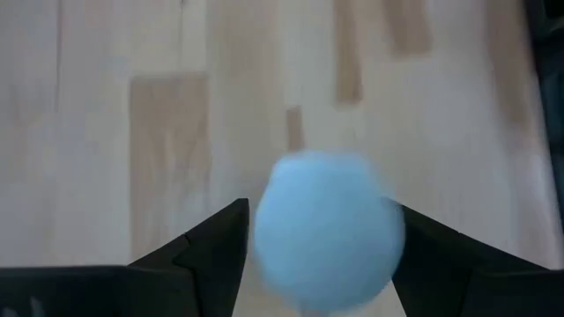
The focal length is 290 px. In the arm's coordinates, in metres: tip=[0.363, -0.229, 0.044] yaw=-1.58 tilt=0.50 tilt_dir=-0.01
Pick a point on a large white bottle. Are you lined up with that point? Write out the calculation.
Large white bottle: at (328, 231)
Spot straight below the gripper: (311, 211)
Gap right in the picture: about 0.001 m
Gap up in the picture: about -0.004 m
Picture right, in the arm's axes = (cos(yaw), sin(yaw)) = (cos(-1.58), sin(-1.58)) = (-0.009, -1.000)
Picture up, in the arm's axes = (-sin(yaw), cos(yaw)) = (1.000, -0.009)
Move = gap right * picture right + gap up * picture up = 0.001 * (-0.009, -1.000) + (-0.004) * (1.000, -0.009) = (-0.004, -0.001) m
Goal = tip + move = (0.363, -0.229) + (-0.004, -0.001) = (0.359, -0.230) m
Length of the move = sqrt((-0.004)^2 + (-0.001)^2) = 0.004 m
Lined up (within 0.02 m)? 0.004 < 0.02, so yes
